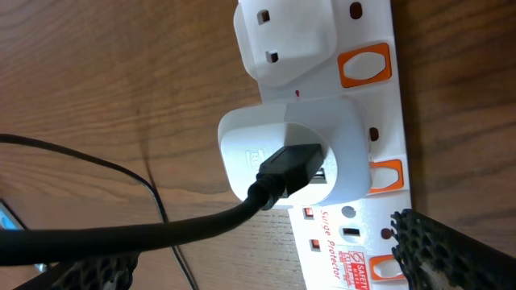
Prompt: In this picture, the white plug block seen at (285,31) is left of the gripper or right?
Response: right

Prompt: What forward distance along the approach axis separates the fingertips from the white plug block seen at (285,31)?
Response: 0.059 m

